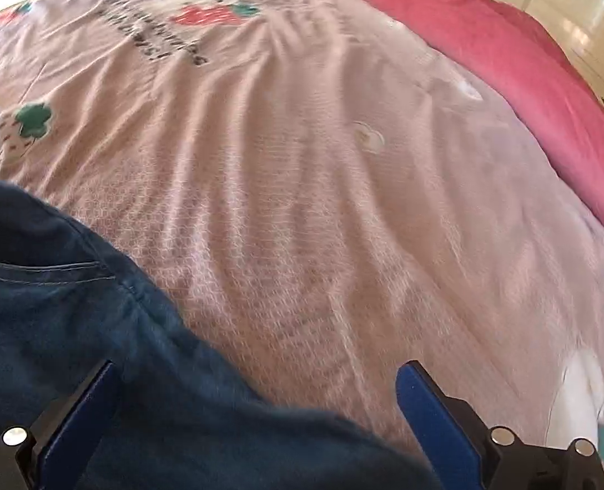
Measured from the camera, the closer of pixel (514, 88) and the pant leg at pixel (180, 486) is the pant leg at pixel (180, 486).
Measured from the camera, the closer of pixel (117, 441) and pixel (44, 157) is pixel (117, 441).
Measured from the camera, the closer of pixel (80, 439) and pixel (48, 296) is pixel (80, 439).
